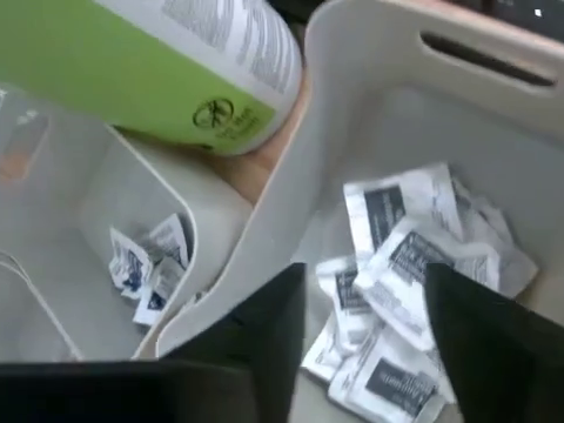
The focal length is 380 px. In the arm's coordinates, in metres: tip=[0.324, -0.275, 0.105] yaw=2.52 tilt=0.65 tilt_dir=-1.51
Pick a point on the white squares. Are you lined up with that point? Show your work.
White squares: at (415, 276)
Going straight down, the gripper lands at: (441, 268)
Error right in the picture ≈ -0.008 m
Error up in the picture ≈ -0.004 m
Picture right, in the arm's axes = (cos(yaw), sin(yaw)) = (cos(2.52), sin(2.52)) = (-0.813, 0.582)
Picture up, in the arm's axes = (-sin(yaw), cos(yaw)) = (-0.582, -0.813)
Move = error right × picture right + error up × picture up = -0.008 × (-0.813, 0.582) + (-0.004) × (-0.582, -0.813) = (0.009, -0.001) m
New position = tip + move = (0.324, -0.275) + (0.009, -0.001) = (0.333, -0.276) m
Distance to move = √(0.009² + (-0.001)²) = 0.009 m
Lined up (within 0.02 m)? 0.009 < 0.02, so yes
